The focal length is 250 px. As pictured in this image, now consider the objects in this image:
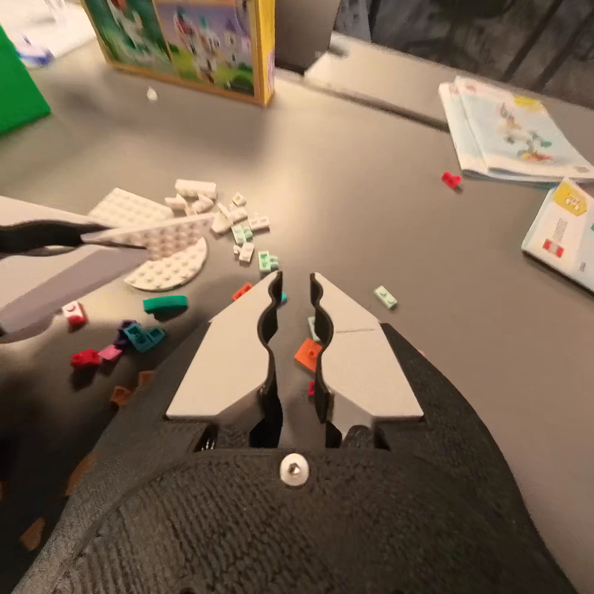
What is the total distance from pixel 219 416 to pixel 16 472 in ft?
0.467

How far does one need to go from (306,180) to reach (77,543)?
251mm

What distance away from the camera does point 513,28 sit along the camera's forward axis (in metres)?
2.576

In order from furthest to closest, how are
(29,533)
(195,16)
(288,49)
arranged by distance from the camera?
(288,49) → (195,16) → (29,533)

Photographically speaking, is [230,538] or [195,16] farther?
[195,16]

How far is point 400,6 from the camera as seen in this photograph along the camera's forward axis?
268.4cm

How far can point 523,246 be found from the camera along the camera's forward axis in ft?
0.695

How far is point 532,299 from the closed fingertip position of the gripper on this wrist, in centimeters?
18.9

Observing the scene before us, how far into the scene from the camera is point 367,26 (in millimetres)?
1594

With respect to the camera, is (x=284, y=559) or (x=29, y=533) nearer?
(x=284, y=559)

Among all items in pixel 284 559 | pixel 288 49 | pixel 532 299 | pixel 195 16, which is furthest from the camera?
pixel 288 49

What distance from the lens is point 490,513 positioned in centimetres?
4.7

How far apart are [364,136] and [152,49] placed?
24.7 cm

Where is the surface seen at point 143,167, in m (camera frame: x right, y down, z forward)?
(-0.140, -0.118, 0.228)

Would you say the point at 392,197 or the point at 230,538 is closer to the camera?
the point at 230,538

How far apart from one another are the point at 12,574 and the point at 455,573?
178mm

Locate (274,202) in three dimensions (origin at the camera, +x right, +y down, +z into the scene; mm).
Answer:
(-20, -84, 221)

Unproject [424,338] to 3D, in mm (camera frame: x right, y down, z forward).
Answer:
(88, 29, 172)

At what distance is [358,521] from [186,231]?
5.87 inches

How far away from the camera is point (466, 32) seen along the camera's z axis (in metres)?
2.124

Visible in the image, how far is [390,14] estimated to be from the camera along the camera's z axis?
2.610 m

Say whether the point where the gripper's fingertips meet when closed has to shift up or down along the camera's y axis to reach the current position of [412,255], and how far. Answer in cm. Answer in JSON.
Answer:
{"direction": "up", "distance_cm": 2.1}

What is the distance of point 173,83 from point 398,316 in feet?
1.187

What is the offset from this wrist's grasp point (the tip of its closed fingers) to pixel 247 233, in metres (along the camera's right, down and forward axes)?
(-0.039, -0.037, 0.043)

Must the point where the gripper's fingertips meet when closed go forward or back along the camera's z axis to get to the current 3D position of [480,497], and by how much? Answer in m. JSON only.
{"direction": "back", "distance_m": 0.104}

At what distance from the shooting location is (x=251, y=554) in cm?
4.0

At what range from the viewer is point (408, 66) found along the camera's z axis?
36.7 cm
